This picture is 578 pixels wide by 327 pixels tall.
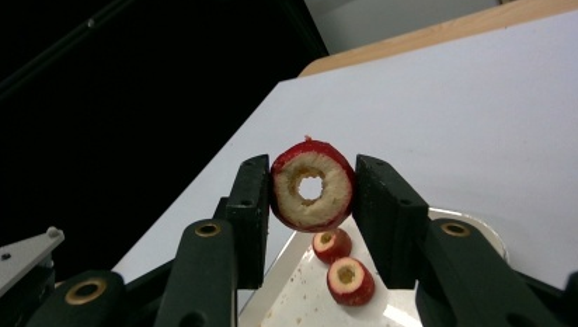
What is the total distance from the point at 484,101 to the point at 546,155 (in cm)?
7.9

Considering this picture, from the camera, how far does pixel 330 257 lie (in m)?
0.224

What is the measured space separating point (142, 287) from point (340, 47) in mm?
1784

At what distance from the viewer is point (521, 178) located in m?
0.196

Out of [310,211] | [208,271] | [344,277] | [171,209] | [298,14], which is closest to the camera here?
[208,271]

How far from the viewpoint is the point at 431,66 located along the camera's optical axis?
0.343m

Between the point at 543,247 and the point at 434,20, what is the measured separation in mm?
1430

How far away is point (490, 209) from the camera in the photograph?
0.193 metres

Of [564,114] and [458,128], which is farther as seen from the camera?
[458,128]

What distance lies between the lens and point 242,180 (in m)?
0.084

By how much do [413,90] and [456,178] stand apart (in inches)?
5.67

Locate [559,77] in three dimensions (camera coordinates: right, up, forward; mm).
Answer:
(205, 65, 232)

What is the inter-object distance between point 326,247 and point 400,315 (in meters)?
0.065

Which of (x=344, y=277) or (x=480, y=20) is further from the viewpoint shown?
(x=480, y=20)

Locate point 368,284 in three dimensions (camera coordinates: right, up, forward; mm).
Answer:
(49, -75, 189)

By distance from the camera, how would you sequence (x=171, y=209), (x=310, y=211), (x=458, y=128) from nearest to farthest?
(x=310, y=211)
(x=458, y=128)
(x=171, y=209)

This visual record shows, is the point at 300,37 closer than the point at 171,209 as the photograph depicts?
No

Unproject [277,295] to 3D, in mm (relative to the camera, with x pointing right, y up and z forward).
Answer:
(-10, -106, 245)

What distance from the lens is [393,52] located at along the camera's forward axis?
0.446m

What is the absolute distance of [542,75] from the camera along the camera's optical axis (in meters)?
0.243

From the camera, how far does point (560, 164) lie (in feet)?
0.615

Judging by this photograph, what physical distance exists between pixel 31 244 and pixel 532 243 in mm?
287

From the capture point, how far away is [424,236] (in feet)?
0.230
